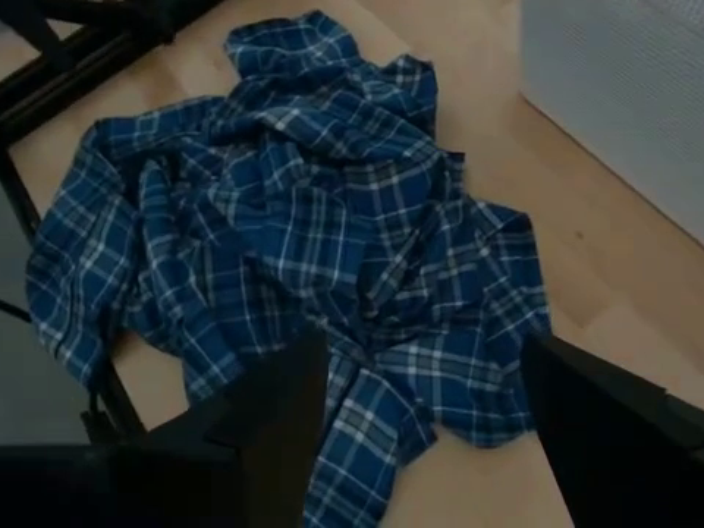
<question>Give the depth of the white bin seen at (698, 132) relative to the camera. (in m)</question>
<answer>about 0.298 m</answer>
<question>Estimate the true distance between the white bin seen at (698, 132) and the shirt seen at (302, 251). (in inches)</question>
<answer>about 10.9 in</answer>
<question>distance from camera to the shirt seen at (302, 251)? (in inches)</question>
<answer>about 13.2 in</answer>
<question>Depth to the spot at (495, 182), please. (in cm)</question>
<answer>about 42.9 cm</answer>
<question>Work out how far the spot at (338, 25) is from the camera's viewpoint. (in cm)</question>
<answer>about 51.4 cm</answer>
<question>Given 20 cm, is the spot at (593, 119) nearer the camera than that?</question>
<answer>no</answer>
